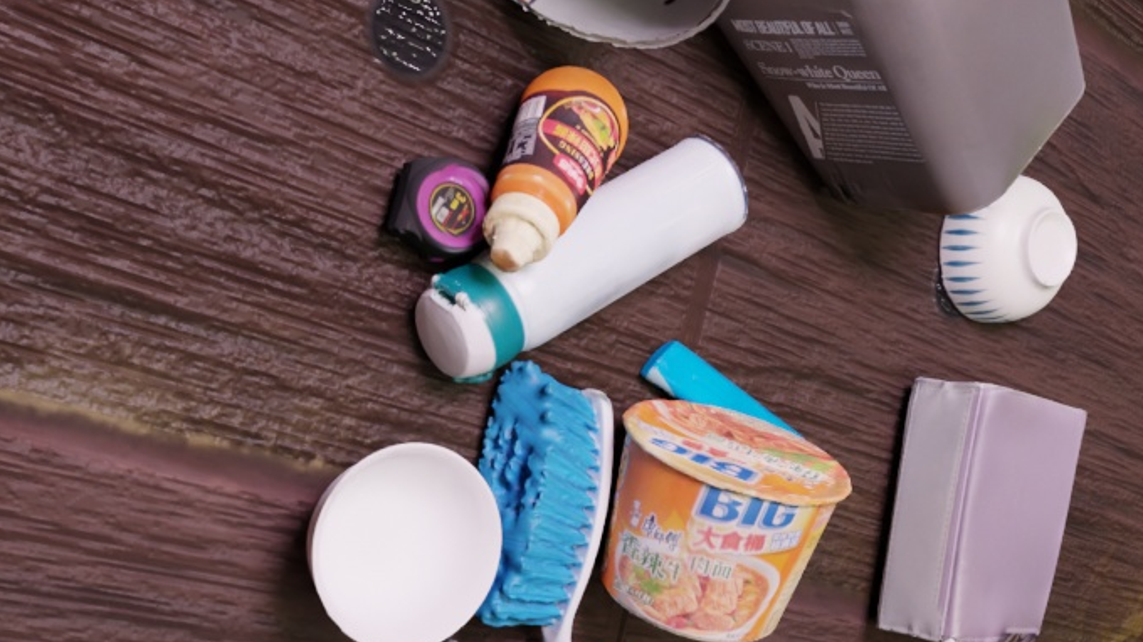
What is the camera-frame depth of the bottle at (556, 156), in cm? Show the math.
Opposite edges: (579, 66), (513, 271)
True size across the view ~ 12.4 cm
Size in pixels = sqrt((579 - 513)**2 + (271 - 66)**2) = 215 px
Focal length ~ 1540 px
Depth = focal length * true size / size in pixels = 1540 * 12.4 / 215 = 88.8 cm
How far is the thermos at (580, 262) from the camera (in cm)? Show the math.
Opposite edges: (423, 350), (737, 166)
True size across the view ~ 22.2 cm
Size in pixels = sqrt((737 - 423)**2 + (350 - 166)**2) = 364 px
Depth = focal length * true size / size in pixels = 1540 * 22.2 / 364 = 93.9 cm
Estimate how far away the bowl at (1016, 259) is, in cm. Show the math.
Opposite edges: (1019, 176), (1019, 320)
True size across the view ~ 11.2 cm
Size in pixels = 320 - 176 = 144 px
Depth = focal length * true size / size in pixels = 1540 * 11.2 / 144 = 119.8 cm
